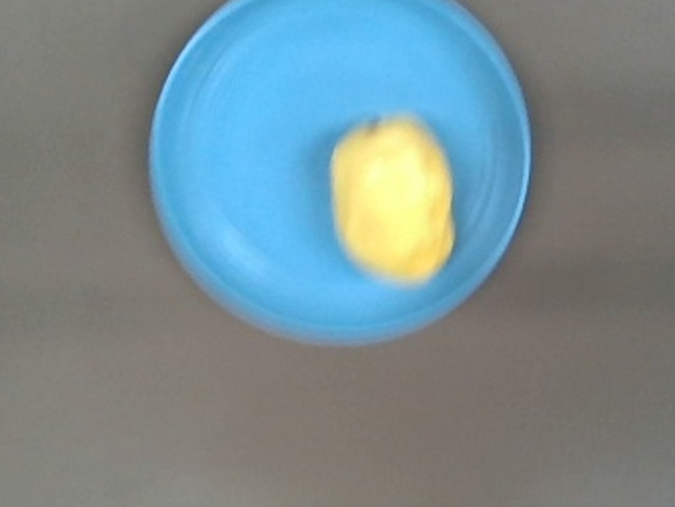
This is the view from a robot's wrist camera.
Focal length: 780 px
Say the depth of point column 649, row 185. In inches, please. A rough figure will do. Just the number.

17

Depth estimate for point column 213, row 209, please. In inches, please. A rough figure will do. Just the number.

17

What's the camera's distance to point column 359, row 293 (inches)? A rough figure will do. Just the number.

18

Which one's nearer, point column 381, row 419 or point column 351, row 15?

point column 351, row 15

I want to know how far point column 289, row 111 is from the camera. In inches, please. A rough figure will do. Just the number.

16

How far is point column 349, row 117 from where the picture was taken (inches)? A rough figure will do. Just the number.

16

